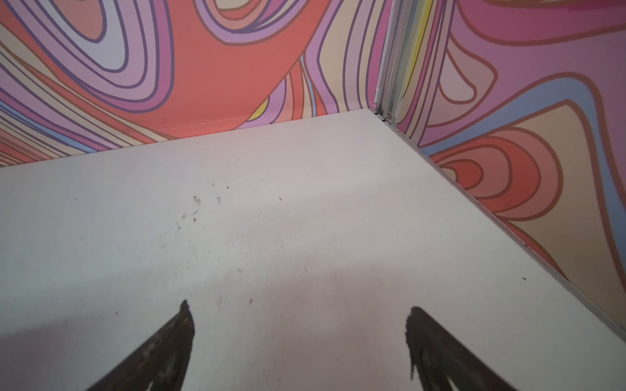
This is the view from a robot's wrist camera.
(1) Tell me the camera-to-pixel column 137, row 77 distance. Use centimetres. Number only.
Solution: 33.9
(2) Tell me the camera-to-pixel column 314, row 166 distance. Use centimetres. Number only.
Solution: 29.8
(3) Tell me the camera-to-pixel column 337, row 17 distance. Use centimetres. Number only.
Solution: 35.1
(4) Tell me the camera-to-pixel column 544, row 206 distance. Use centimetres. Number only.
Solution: 22.8
